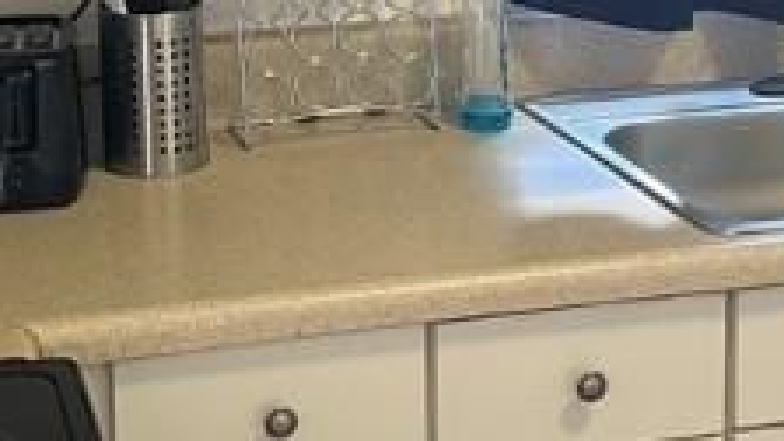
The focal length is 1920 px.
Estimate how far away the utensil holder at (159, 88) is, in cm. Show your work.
Edges: (158, 0), (167, 178)
Actual size: about 19.7 cm
Apparent size = sqrt((167 - 158)^2 + (178 - 0)^2) = 178 px
Distance from the camera = focal length * actual size / apparent size = 1920 * 19.7 / 178 = 212.5 cm
